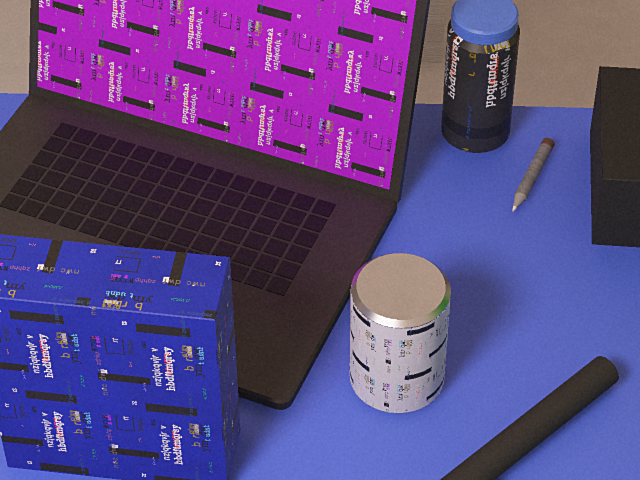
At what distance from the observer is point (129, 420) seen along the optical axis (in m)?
1.283

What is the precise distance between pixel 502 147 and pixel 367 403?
31.5cm

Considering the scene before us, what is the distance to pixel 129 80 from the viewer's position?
156.7cm

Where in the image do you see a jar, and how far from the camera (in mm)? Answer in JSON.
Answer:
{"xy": [480, 74], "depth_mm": 1502}

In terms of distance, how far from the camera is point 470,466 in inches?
51.82

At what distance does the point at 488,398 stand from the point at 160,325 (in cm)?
31.2

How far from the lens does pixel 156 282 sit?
1.211 m

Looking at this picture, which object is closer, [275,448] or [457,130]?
[275,448]

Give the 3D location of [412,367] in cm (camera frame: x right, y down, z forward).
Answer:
(6.9, 9.5, 133.7)

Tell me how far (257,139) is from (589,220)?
0.958 feet

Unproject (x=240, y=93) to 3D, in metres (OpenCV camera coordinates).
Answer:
(-0.068, -0.125, 1.529)

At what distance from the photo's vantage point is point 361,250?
1.482 m

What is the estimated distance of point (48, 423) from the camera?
1300 mm

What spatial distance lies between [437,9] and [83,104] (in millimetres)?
1290

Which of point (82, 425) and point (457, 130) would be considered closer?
point (82, 425)

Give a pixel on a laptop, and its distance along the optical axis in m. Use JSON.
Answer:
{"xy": [223, 149], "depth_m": 1.564}

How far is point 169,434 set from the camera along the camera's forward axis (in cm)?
128.9

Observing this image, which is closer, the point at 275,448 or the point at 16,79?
the point at 275,448

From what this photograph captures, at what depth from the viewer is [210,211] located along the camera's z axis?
1513mm
